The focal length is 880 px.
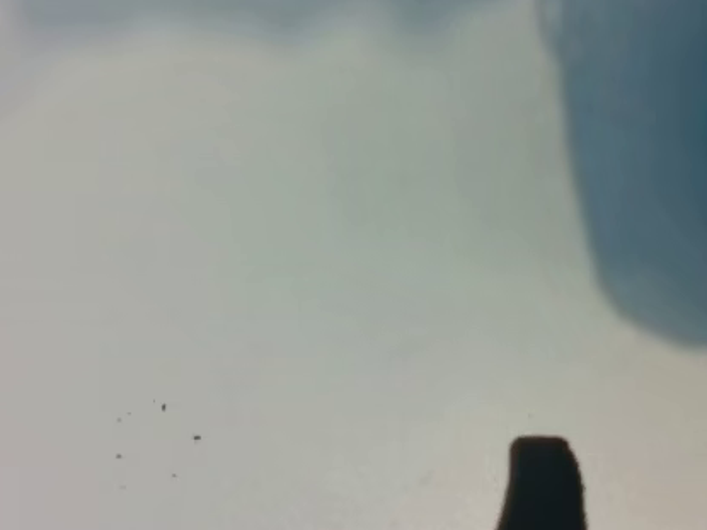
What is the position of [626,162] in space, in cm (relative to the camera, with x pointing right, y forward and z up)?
(8.8, 27.6, 3.3)

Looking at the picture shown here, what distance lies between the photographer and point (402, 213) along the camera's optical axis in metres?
0.27

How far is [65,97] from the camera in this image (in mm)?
263

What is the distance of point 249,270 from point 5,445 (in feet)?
0.28

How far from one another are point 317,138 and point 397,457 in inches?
4.04

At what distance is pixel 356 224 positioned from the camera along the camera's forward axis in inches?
10.73

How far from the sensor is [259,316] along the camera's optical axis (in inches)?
10.79

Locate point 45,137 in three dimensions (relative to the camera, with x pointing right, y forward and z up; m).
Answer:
(-0.089, 0.264, 0.037)

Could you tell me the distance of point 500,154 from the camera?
27.3 cm

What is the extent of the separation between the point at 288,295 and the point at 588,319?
0.315ft

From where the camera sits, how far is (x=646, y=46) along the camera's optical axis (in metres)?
0.27

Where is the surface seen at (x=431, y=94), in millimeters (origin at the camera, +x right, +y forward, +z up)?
(24, 269, 53)

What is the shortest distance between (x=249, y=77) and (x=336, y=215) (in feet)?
0.16

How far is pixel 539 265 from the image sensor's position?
0.912 ft

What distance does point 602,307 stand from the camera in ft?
0.92

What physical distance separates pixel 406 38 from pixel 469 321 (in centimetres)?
9.1

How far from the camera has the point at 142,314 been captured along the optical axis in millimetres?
272

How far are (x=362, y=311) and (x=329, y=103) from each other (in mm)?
65
